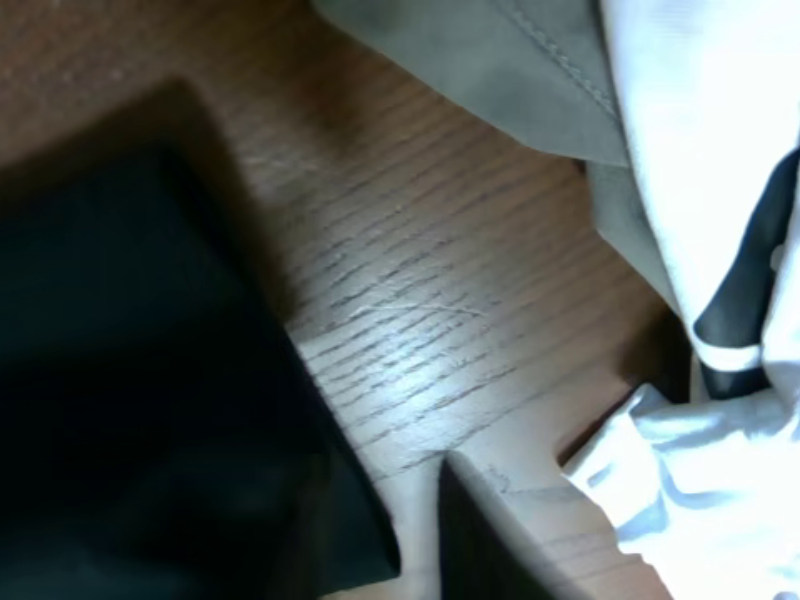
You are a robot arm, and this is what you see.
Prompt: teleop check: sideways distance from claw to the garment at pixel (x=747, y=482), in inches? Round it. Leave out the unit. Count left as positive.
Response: -4

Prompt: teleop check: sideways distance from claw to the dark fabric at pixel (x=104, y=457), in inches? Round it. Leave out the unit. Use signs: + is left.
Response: +3

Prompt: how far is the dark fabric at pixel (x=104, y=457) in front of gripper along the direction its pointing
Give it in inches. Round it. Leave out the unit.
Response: 2

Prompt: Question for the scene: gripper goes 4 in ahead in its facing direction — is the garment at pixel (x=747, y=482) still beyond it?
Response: no

